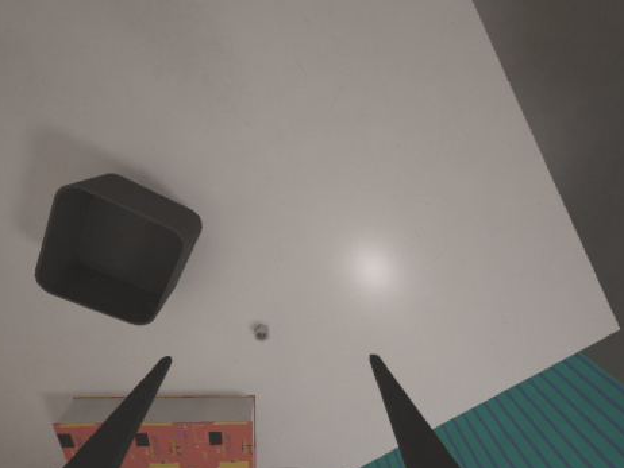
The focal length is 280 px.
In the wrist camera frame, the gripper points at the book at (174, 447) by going down.
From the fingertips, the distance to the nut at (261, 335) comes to 18 cm.
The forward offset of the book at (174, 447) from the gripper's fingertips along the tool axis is 12 cm.
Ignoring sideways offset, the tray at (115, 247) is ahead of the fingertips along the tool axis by 14 cm.
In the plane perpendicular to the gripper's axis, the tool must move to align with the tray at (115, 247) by 16 cm to the left and 0 cm up.
